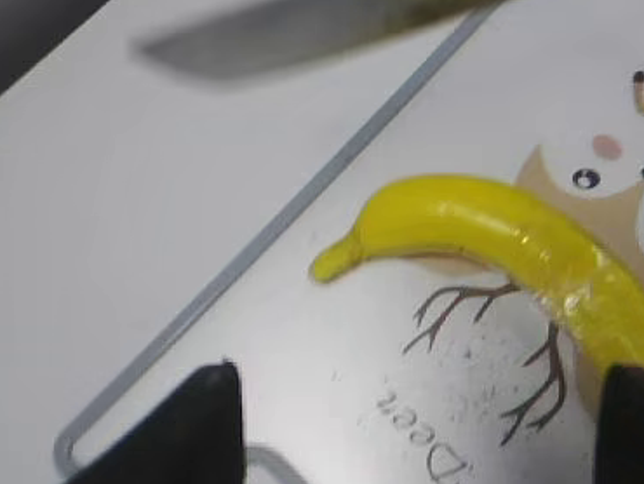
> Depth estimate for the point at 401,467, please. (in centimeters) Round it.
Depth: 35 cm.
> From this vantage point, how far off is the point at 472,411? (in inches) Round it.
That's 14 in.
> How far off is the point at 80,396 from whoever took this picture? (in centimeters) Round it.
Depth: 38 cm.
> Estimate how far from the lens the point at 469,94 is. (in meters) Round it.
It's 0.38 m away.
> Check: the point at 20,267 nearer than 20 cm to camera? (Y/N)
N
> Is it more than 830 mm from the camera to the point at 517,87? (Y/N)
N
